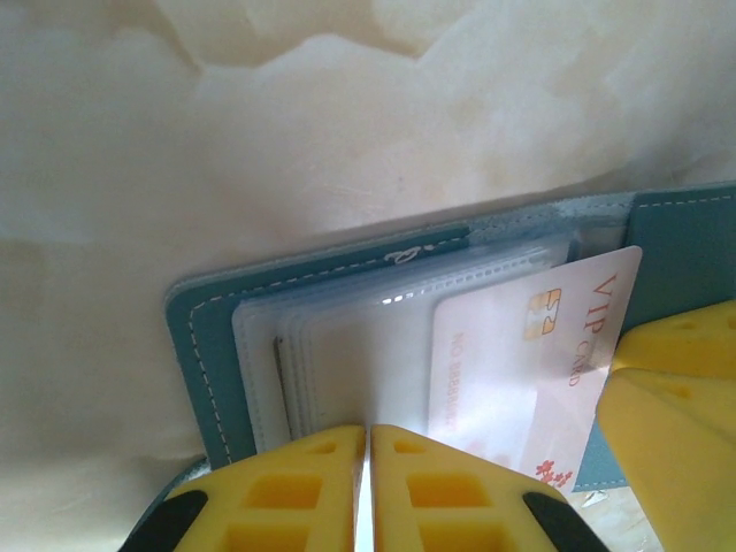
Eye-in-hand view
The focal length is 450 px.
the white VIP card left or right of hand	right
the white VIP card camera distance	10.1 cm
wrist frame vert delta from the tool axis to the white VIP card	1.2 cm up
